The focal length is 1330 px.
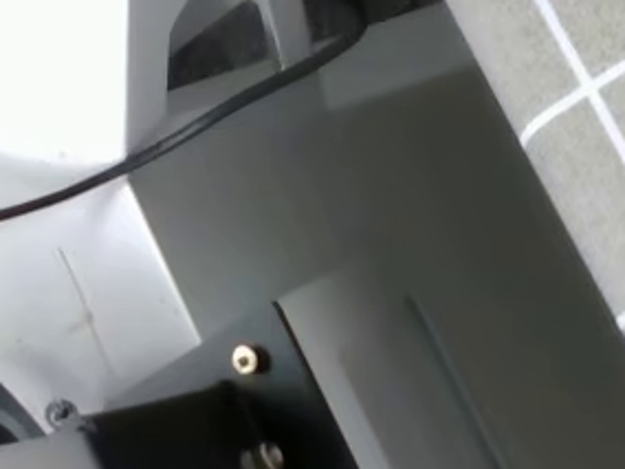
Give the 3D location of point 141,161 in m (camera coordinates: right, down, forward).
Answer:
(-0.061, -0.026, 0.480)

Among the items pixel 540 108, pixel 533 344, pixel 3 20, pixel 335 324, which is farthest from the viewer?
pixel 533 344

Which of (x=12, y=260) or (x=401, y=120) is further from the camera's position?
(x=401, y=120)

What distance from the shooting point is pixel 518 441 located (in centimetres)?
56.5

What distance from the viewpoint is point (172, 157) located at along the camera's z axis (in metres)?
0.507

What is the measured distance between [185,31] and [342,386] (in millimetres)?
210

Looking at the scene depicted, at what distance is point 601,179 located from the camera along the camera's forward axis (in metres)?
0.309

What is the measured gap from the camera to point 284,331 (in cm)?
33.9

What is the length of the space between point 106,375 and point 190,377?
15.4 centimetres

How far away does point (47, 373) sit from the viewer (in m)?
0.462

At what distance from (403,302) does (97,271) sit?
0.123 metres

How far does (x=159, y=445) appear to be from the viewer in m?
0.309

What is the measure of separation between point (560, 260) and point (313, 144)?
15.1cm

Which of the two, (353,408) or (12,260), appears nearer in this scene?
(353,408)

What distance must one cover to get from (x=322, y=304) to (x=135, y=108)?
13.1cm

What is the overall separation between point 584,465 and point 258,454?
29.2cm

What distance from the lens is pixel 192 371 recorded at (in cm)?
35.2

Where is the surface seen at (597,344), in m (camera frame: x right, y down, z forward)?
(0.133, 0.052, 0.642)

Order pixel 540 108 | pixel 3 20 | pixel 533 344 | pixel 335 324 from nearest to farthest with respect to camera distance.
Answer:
pixel 540 108, pixel 335 324, pixel 3 20, pixel 533 344

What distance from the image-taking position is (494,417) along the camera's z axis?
22.12 inches

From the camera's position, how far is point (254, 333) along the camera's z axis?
343mm

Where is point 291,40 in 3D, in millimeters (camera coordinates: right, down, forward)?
(-9, -76, 534)

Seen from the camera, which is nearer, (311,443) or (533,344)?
(311,443)
